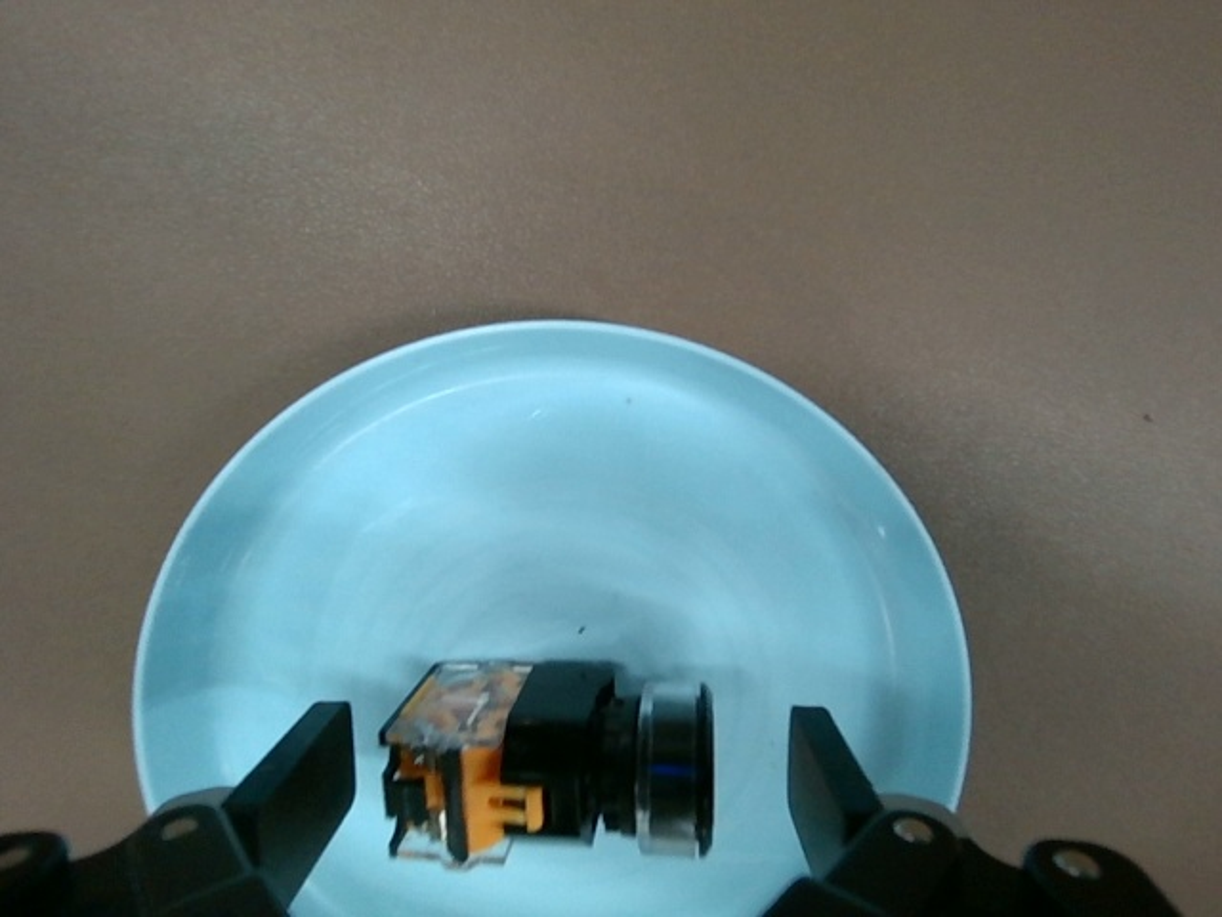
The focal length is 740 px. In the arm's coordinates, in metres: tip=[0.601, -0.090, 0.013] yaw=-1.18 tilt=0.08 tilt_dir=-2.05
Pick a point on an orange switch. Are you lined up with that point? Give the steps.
Orange switch: pixel (547, 759)
Where the gripper would land: (570, 746)
Error right in the picture ≈ -0.004 m
Error up in the picture ≈ 0.006 m
Picture right, in the arm's axes = (cos(yaw), sin(yaw)) = (cos(-1.18), sin(-1.18)) = (0.381, -0.925)
Picture up, in the arm's axes = (-sin(yaw), cos(yaw)) = (0.925, 0.381)
Move = error right * picture right + error up * picture up = -0.004 * (0.381, -0.925) + 0.006 * (0.925, 0.381) = (0.004, 0.006) m
Target = tip + move = (0.601, -0.090) + (0.004, 0.006) = (0.605, -0.084) m
Length of the move = sqrt(0.004^2 + 0.006^2) = 0.007 m
Lined up (within 0.02 m)? 0.007 < 0.02, so yes
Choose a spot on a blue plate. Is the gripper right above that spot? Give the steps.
Blue plate: pixel (554, 478)
Where the gripper would land: (570, 746)
Error right in the picture ≈ -0.002 m
Error up in the picture ≈ 0.058 m
Picture right, in the arm's axes = (cos(yaw), sin(yaw)) = (cos(-1.18), sin(-1.18)) = (0.381, -0.925)
Picture up, in the arm's axes = (-sin(yaw), cos(yaw)) = (0.925, 0.381)
Move = error right * picture right + error up * picture up = -0.002 * (0.381, -0.925) + 0.058 * (0.925, 0.381) = (0.053, 0.024) m
Target = tip + move = (0.601, -0.090) + (0.053, 0.024) = (0.654, -0.066) m
Length of the move = sqrt(0.053^2 + 0.024^2) = 0.058 m
Lined up (within 0.02 m)? 0.058 >= 0.02, so no
